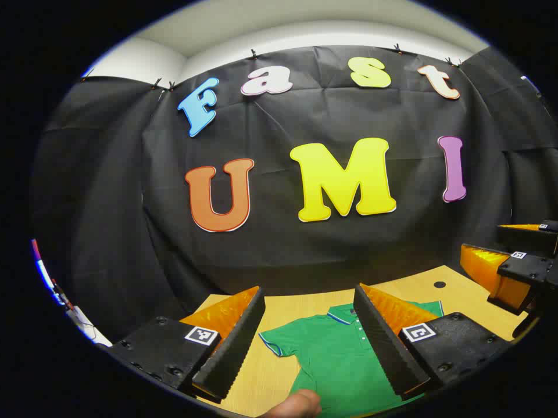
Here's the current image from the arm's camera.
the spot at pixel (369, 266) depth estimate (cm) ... 59.2
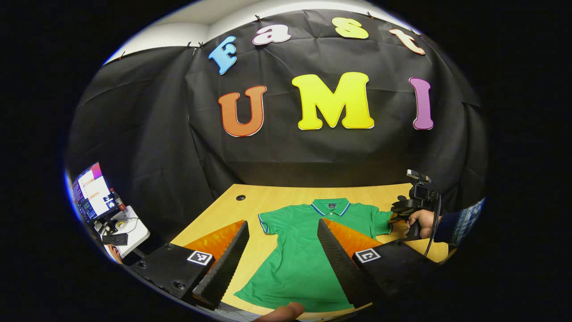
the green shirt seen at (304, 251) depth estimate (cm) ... 35.4
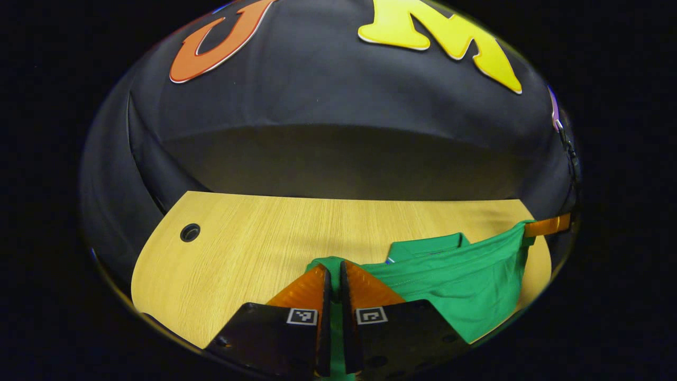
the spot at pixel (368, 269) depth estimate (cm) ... 19.3
